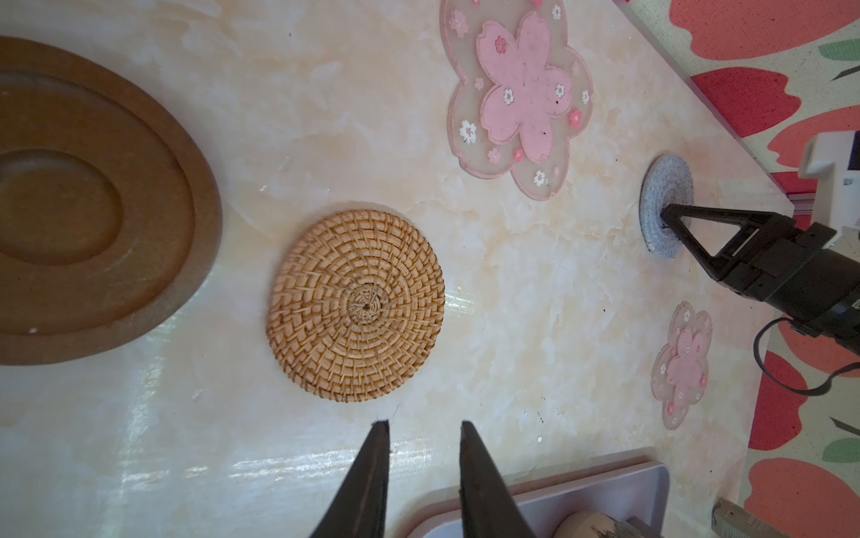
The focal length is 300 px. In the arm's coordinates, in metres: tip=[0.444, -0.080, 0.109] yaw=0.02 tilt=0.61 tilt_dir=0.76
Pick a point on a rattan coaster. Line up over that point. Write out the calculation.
Rattan coaster: at (355, 305)
Where the gripper would land: (346, 347)
Offset right in the image: about 0.005 m
Offset up in the image: about 0.022 m
Image right, in the arm's axes = (cos(yaw), sin(yaw)) = (cos(0.02), sin(0.02)) = (1.000, 0.020)
Image up, in the arm's axes = (-sin(yaw), cos(yaw)) = (-0.020, 1.000)
Move = offset right * image right + offset up * image up = 0.005 * (1.000, 0.020) + 0.022 * (-0.020, 1.000) = (0.005, 0.022) m
Goal = tip + move = (0.444, -0.080) + (0.005, 0.022) = (0.449, -0.058) m
Length of the move = sqrt(0.005^2 + 0.022^2) = 0.023 m
Lined up before moving (within 0.02 m)? 0.023 >= 0.02, so no
